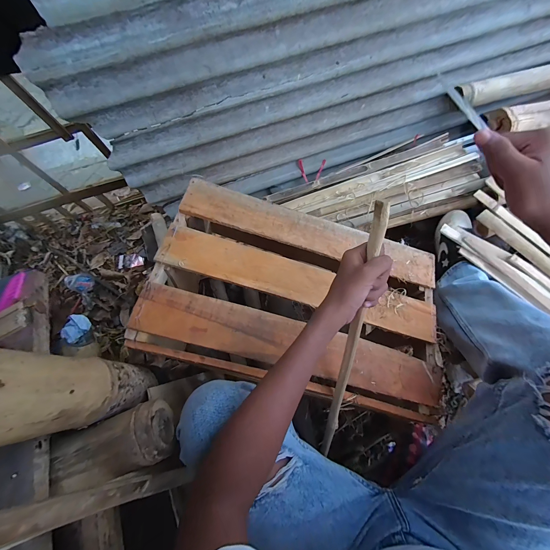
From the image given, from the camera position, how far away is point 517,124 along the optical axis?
66.0cm

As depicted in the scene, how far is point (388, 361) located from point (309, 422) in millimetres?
385

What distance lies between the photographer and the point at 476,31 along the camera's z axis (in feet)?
2.363

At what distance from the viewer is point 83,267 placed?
3.264 feet

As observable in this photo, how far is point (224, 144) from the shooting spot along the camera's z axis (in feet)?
2.578

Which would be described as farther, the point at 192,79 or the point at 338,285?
the point at 192,79

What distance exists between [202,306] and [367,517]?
0.439m

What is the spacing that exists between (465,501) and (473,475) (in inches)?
1.59

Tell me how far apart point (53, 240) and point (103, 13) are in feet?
2.864

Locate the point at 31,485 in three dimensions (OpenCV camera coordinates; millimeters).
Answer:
(-269, 233, 286)

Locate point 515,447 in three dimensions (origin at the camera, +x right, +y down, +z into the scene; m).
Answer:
(0.313, 0.225, 0.336)

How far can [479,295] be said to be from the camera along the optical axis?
0.558m

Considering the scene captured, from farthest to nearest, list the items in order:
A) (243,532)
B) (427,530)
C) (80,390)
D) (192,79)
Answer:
(192,79)
(427,530)
(80,390)
(243,532)

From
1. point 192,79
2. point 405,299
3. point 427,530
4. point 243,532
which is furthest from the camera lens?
point 192,79

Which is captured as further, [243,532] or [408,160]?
[408,160]

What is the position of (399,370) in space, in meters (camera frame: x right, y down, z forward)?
(0.235, 0.180, 0.489)

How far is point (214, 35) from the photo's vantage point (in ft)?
1.836

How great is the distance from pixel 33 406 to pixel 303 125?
0.879 metres

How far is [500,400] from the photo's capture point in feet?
1.234

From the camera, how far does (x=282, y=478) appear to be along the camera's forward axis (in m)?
0.354

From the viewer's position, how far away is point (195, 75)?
612mm

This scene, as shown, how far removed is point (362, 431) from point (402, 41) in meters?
1.076

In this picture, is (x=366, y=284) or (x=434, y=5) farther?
(x=434, y=5)
